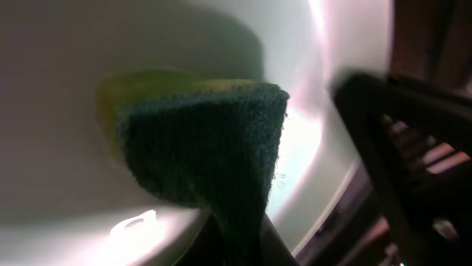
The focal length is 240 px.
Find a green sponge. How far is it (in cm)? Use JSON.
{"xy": [206, 148], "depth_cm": 7.2}
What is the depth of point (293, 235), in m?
0.143
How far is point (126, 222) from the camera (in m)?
0.087
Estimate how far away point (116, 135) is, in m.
0.066
